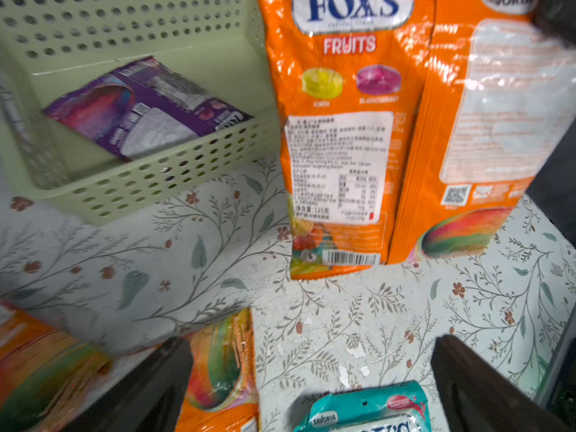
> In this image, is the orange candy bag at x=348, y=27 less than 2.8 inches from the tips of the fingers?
no
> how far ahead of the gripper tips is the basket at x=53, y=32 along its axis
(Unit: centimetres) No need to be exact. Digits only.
25
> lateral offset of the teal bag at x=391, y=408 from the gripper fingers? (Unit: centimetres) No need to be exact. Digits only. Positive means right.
8
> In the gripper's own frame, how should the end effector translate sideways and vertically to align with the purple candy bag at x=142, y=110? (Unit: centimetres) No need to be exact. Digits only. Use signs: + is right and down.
[-17, -5]
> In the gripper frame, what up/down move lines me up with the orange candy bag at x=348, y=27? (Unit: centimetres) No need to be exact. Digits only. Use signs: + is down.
-10
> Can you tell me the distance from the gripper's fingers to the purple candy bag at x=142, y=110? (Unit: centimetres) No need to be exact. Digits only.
28
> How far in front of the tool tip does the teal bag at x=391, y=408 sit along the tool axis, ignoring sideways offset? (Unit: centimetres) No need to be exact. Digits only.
7
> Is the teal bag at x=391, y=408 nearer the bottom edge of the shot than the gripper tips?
yes
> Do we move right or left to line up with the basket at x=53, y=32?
left
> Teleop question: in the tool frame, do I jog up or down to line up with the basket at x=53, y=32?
up
